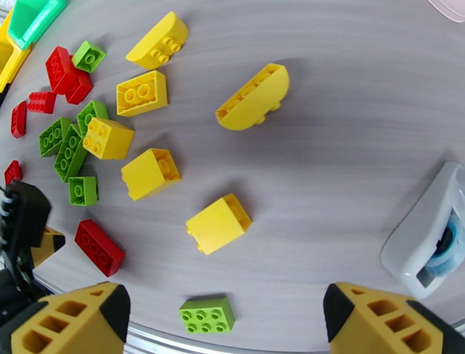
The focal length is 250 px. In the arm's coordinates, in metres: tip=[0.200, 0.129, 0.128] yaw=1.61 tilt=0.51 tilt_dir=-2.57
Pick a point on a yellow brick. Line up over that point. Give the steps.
Yellow brick: at (218, 224)
Going straight down, the gripper lands at: (273, 231)
Error right in the picture ≈ -0.038 m
Error up in the picture ≈ 0.011 m
Picture right, in the arm's axes = (cos(yaw), sin(yaw)) = (cos(1.61), sin(1.61)) = (-0.039, 0.999)
Picture up, in the arm's axes = (-sin(yaw), cos(yaw)) = (-0.999, -0.039)
Move = error right * picture right + error up * picture up = -0.038 * (-0.039, 0.999) + 0.011 * (-0.999, -0.039) = (-0.010, -0.038) m
Goal = tip + move = (0.200, 0.129) + (-0.010, -0.038) = (0.190, 0.091) m
Length of the move = sqrt((-0.010)^2 + (-0.038)^2) = 0.039 m
Lined up before the move (within 0.02 m)? 0.039 >= 0.02, so no
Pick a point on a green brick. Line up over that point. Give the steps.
Green brick: at (208, 314)
Going straight down, the gripper lands at: (273, 231)
Error right in the picture ≈ -0.054 m
Error up in the picture ≈ -0.082 m
Picture right, in the arm's axes = (cos(yaw), sin(yaw)) = (cos(1.61), sin(1.61)) = (-0.039, 0.999)
Picture up, in the arm's axes = (-sin(yaw), cos(yaw)) = (-0.999, -0.039)
Move = error right * picture right + error up * picture up = -0.054 * (-0.039, 0.999) + (-0.082) * (-0.999, -0.039) = (0.084, -0.051) m
Goal = tip + move = (0.200, 0.129) + (0.084, -0.051) = (0.284, 0.078) m
Length of the move = sqrt(0.084^2 + (-0.051)^2) = 0.098 m
Lined up before the move (within 0.02 m)? 0.098 >= 0.02, so no
